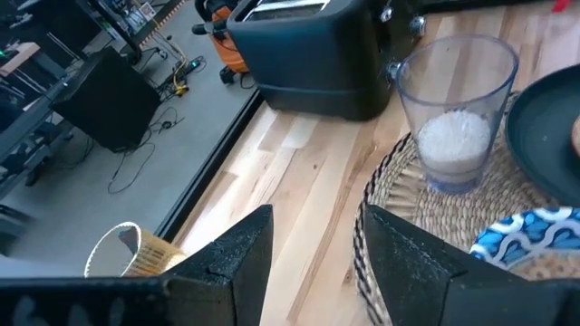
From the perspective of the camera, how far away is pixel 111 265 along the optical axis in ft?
1.151

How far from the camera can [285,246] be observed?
0.371m

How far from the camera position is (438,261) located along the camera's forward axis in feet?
0.210

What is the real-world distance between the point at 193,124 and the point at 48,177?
153.1 centimetres

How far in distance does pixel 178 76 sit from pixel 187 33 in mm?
763

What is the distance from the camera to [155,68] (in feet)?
9.280

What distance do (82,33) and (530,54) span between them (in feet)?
12.160

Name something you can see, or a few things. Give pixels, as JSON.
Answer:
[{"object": "glass", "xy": [453, 109]}]

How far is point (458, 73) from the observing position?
271 mm

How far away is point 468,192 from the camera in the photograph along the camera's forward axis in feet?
1.025

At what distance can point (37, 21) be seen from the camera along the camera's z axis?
2.558 m

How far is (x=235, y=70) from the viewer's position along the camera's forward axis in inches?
81.38

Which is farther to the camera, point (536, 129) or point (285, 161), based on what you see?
point (285, 161)

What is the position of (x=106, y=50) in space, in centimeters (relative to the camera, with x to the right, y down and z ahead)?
(-135.5, -83.8, 211.2)

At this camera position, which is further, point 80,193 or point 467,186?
point 80,193

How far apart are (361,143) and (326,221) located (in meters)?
0.125

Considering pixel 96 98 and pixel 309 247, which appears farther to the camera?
pixel 96 98

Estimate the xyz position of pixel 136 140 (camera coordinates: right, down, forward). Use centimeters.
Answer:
(-117.8, -18.4, 219.7)
